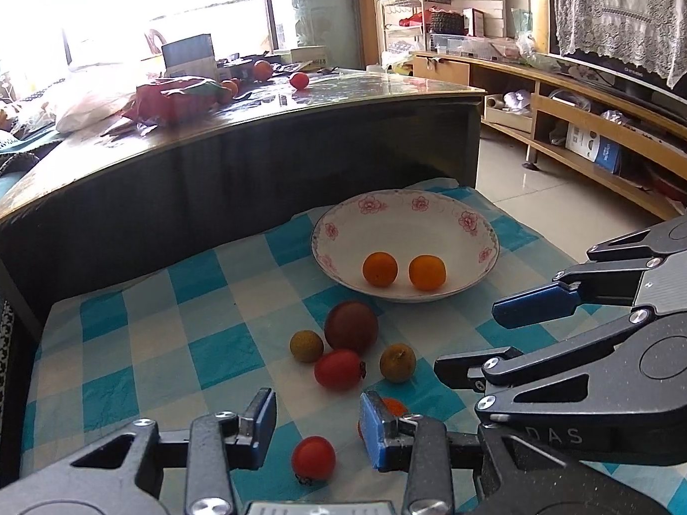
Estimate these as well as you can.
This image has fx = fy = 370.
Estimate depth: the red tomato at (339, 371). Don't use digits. twenty-five centimetres
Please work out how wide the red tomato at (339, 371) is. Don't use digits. three centimetres
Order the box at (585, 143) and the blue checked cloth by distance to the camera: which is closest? the blue checked cloth
